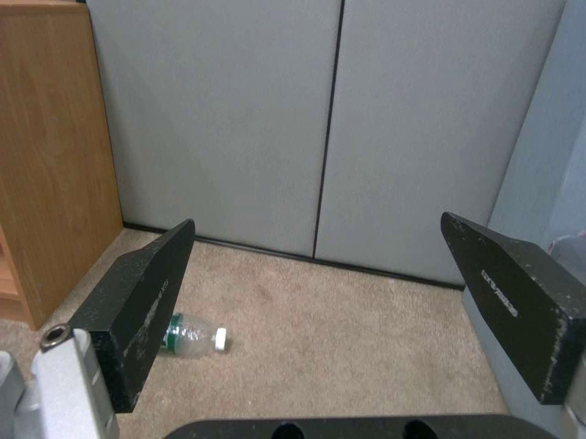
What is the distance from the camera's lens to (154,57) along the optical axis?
67.7 centimetres

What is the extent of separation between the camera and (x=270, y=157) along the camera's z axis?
74.4cm

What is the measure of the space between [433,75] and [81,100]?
30.57 inches

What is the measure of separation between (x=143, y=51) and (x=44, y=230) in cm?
35.6

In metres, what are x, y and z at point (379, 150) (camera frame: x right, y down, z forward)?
(0.204, -0.123, 0.700)

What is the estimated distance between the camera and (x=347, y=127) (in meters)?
0.687

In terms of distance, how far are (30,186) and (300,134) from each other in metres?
0.546

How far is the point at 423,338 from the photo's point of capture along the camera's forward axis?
27.30 inches

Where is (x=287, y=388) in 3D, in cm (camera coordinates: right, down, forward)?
(-1.1, 24.3, 56.5)

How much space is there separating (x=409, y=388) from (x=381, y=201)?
1.097 feet

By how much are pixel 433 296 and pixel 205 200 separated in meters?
0.652

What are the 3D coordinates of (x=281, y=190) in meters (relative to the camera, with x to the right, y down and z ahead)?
(-0.031, -0.058, 0.778)

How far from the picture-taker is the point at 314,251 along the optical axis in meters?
0.841

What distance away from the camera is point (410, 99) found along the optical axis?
64.9 cm

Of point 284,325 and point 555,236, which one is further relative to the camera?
point 284,325

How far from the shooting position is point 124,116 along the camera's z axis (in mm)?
742

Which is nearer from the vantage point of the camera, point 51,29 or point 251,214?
point 51,29

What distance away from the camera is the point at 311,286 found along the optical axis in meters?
0.773

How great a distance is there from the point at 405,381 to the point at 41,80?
84.1cm

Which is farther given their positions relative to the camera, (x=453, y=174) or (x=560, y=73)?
(x=453, y=174)

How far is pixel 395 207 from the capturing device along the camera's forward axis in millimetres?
762
